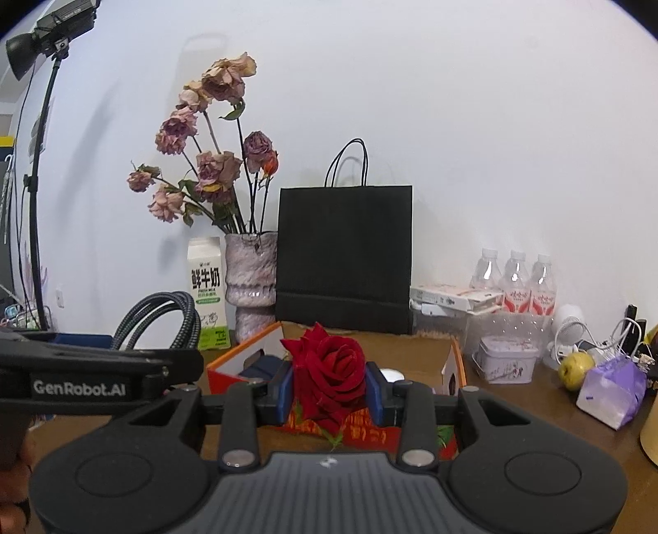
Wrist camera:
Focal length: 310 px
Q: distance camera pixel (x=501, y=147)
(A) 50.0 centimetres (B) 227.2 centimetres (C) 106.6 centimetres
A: A
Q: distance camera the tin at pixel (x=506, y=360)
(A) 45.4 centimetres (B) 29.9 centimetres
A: A
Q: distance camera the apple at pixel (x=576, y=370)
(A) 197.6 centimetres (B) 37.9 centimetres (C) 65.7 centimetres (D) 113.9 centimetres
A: B
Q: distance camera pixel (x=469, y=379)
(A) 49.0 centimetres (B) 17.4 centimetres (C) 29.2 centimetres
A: A
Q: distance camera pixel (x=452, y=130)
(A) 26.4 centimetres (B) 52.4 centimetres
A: B
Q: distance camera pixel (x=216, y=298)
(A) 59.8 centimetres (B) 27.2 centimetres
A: A
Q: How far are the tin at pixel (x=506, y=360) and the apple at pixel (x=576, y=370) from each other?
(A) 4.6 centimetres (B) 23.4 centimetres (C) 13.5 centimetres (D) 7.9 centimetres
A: C
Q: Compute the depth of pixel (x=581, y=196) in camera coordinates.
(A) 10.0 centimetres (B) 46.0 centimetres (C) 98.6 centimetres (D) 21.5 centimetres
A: B
